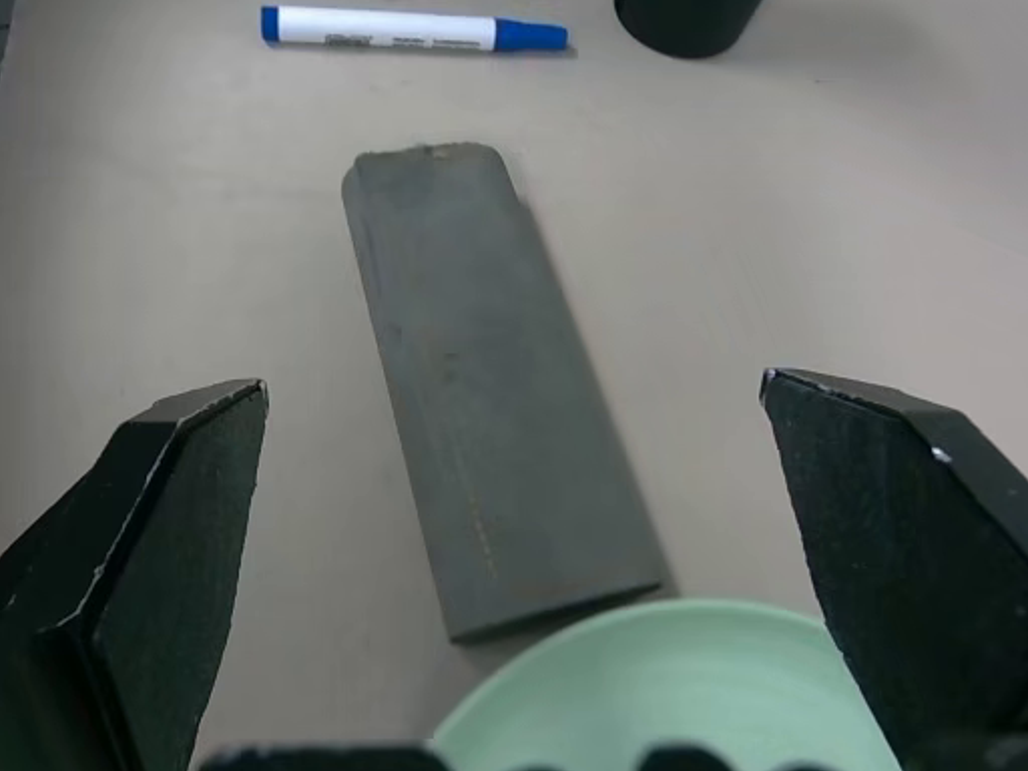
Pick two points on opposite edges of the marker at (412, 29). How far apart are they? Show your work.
Real span: about 11.9 cm
Endpoints: (261, 23), (566, 37)
Apparent span = sqrt((566 - 261)^2 + (37 - 23)^2) = 305 px
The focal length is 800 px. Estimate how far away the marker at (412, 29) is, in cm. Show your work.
Depth = focal length * real span / apparent span = 800 * 11.9 / 305 = 31.2 cm
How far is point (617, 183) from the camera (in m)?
0.286
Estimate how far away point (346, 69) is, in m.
0.307
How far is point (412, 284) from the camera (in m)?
0.254
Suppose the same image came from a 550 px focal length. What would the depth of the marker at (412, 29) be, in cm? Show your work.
Depth = focal length * real span / apparent span = 550 * 11.9 / 305 = 21.5 cm
